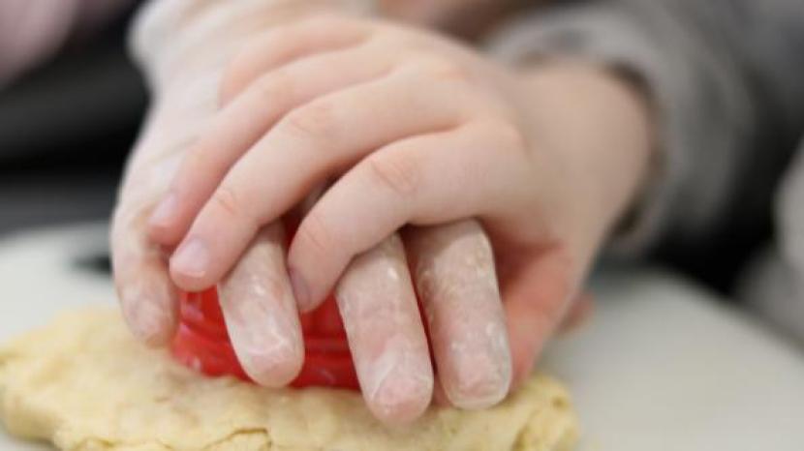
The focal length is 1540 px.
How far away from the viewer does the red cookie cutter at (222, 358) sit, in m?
0.45 m
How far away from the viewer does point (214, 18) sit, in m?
0.55 m
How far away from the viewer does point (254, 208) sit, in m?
0.43 m
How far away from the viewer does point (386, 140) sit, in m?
0.45 m
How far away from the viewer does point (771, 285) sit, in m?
0.60 m
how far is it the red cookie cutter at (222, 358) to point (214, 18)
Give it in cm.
16 cm
